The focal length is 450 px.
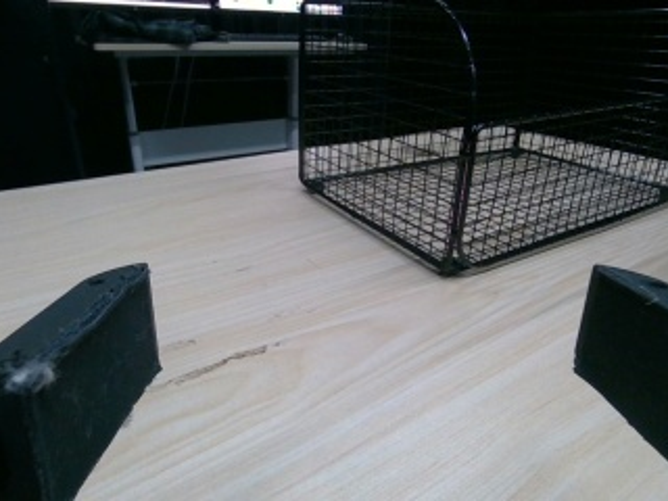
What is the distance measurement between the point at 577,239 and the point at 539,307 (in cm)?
12.3

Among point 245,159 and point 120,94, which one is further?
point 120,94

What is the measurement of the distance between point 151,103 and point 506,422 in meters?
2.044

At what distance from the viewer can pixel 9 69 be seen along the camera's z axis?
56.32 inches

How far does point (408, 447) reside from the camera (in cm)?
18.0

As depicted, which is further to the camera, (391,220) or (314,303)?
(391,220)

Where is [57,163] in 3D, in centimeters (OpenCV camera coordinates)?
(-98.3, -30.8, 158.1)

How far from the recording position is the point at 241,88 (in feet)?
6.975

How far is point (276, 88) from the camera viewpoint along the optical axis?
222.3 centimetres

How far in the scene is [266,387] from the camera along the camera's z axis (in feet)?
0.685

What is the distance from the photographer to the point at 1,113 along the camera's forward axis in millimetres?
1464

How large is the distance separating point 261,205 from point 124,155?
5.574 ft

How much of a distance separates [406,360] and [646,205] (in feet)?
1.069

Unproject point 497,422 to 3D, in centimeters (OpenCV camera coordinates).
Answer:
(6.9, 7.3, 19.3)

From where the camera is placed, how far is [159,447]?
17.7cm

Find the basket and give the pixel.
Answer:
[497, 134]

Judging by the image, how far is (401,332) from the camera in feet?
0.814

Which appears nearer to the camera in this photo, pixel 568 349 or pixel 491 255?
pixel 568 349
